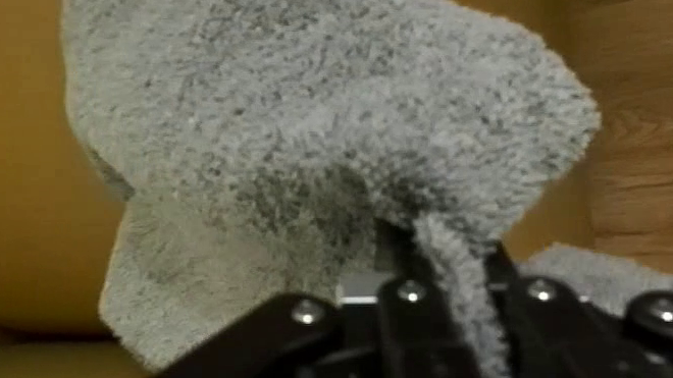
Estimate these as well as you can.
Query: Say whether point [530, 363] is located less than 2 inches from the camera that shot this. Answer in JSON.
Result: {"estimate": false}
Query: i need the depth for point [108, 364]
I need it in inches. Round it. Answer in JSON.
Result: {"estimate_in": 27}
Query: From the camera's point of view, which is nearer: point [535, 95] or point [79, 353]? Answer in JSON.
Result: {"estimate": "point [535, 95]"}
